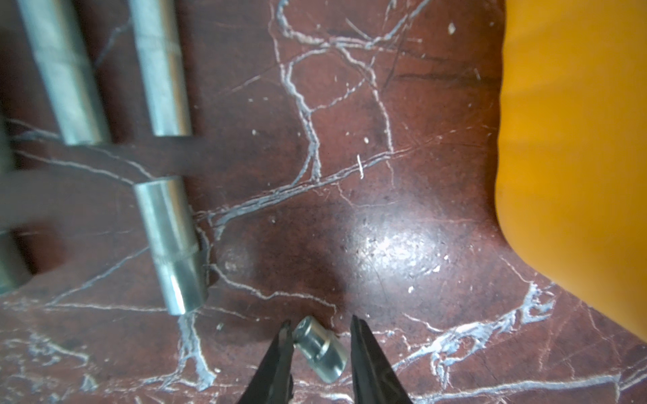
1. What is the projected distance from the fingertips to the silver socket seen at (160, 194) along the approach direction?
~0.8 centimetres
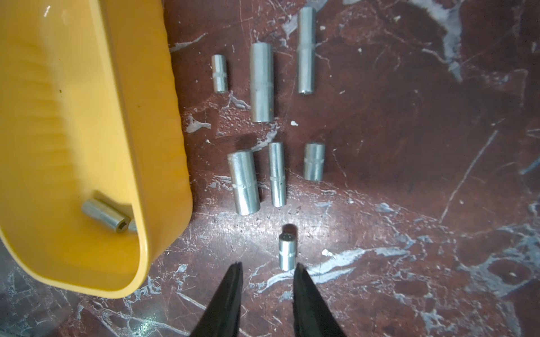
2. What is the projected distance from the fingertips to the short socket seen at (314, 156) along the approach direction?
~5.9 centimetres
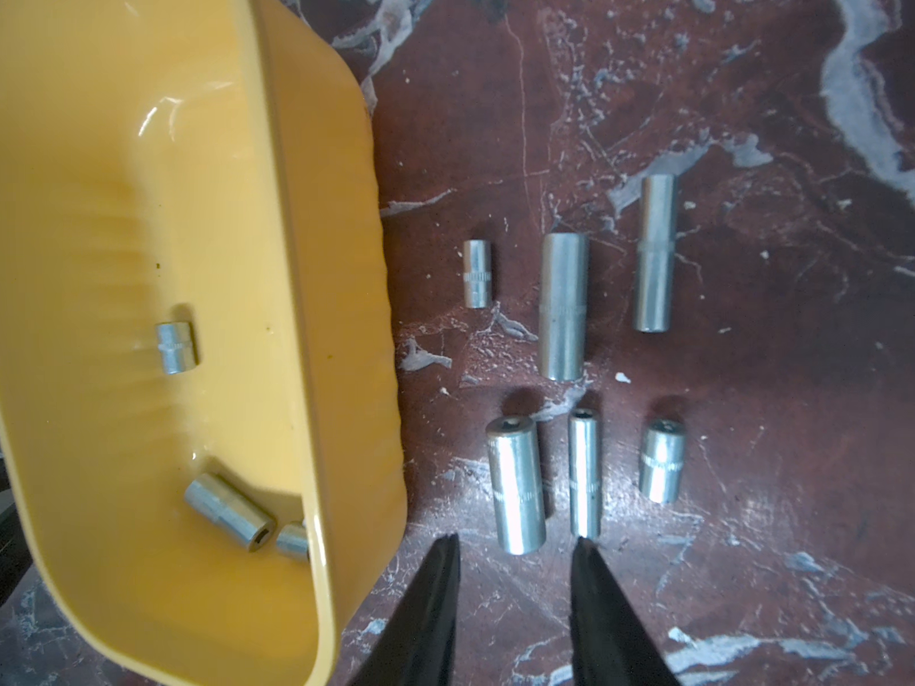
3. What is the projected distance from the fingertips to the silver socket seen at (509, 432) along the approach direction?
~5.3 centimetres
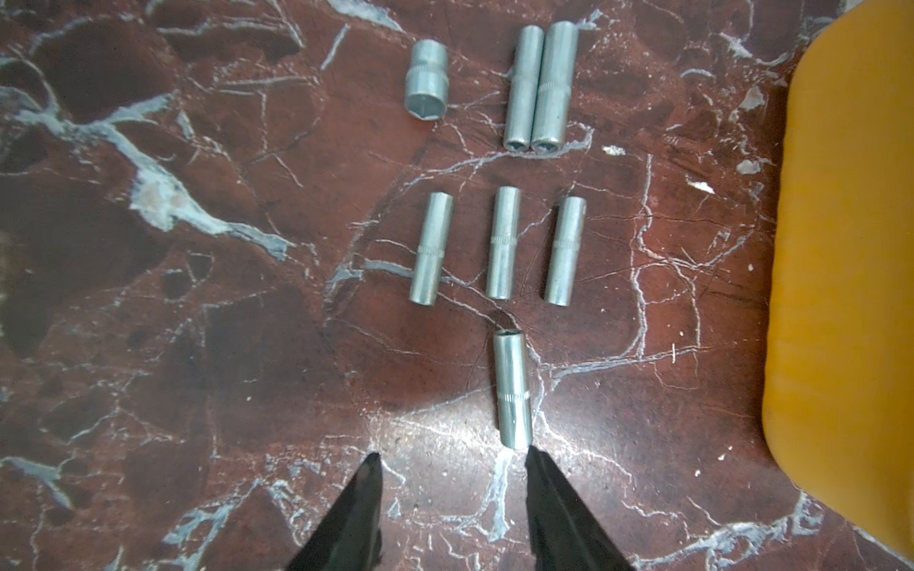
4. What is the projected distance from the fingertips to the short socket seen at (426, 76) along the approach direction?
~8.6 centimetres
